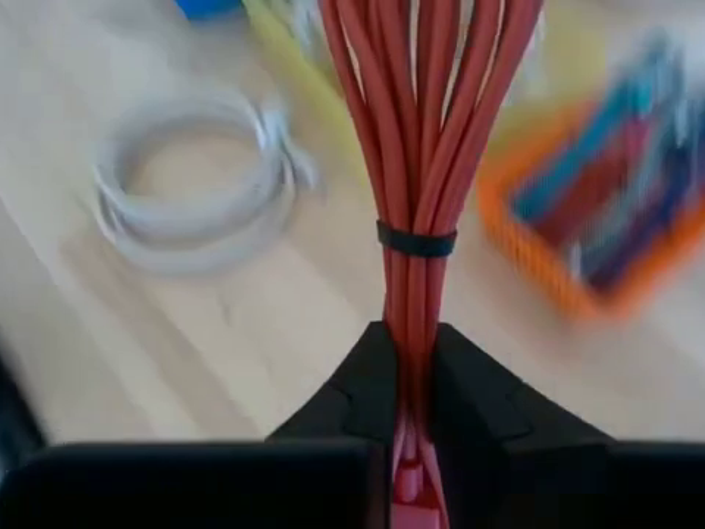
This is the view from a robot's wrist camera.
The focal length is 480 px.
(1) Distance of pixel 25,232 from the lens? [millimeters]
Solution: 357 millimeters.
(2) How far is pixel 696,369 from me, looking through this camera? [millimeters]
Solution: 292 millimeters.
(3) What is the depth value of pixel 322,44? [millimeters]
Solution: 349 millimeters.
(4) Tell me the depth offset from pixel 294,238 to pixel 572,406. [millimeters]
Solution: -56 millimeters.
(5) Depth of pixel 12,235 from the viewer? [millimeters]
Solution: 357 millimeters.
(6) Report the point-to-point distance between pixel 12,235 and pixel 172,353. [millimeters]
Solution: 161 millimeters.
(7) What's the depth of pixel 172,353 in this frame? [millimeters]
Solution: 314 millimeters.
